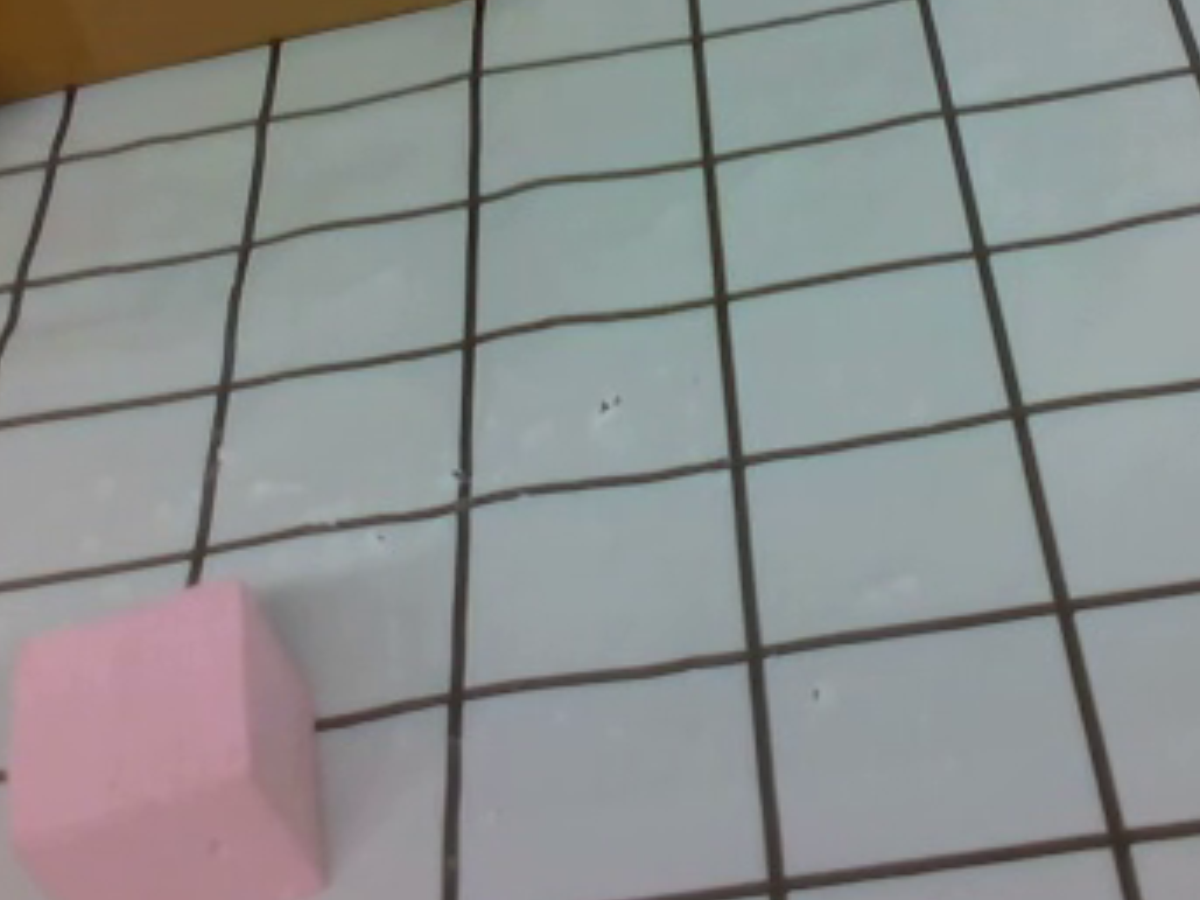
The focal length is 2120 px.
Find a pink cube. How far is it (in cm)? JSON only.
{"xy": [162, 761], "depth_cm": 32.1}
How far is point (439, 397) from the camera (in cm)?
41.8
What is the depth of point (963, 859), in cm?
32.9
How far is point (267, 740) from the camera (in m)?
0.333
